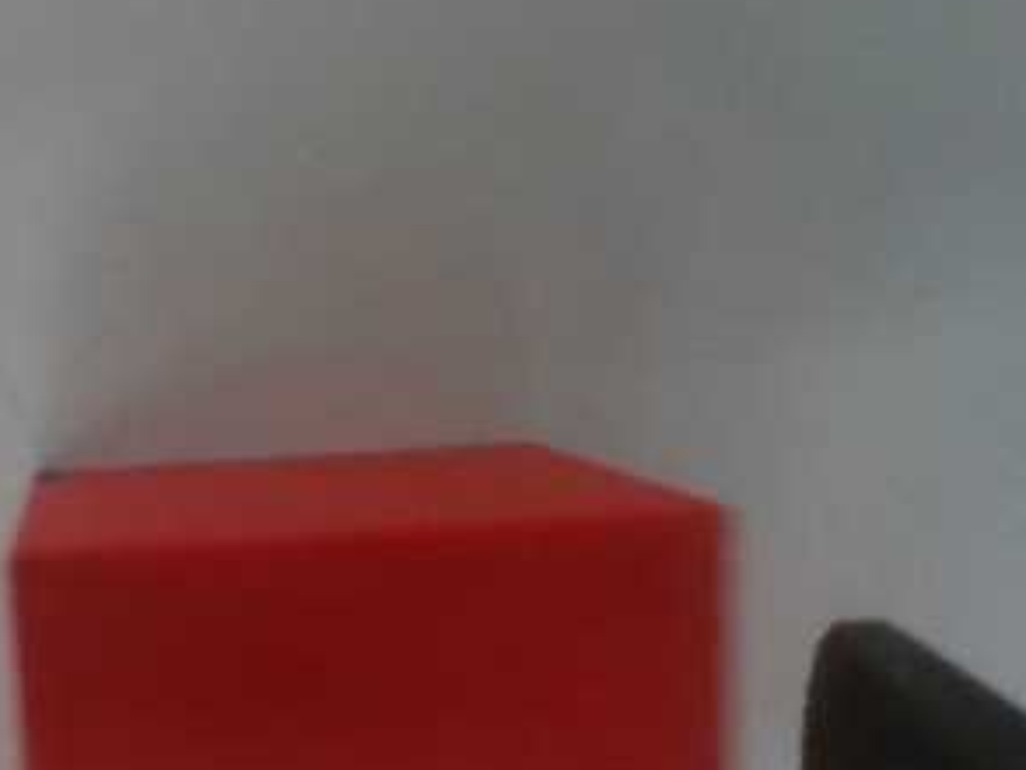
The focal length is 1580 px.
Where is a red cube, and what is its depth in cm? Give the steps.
Location: (376, 649)
Endpoints: (26, 712), (719, 712)
Size in pixels = 719 - 26 = 693 px
True size ~ 5.5 cm
Distance = focal length * true size / size in pixels = 1580 * 5.5 / 693 = 12.5 cm
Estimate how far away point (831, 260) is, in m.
0.164
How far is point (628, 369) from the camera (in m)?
0.163
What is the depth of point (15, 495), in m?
0.157
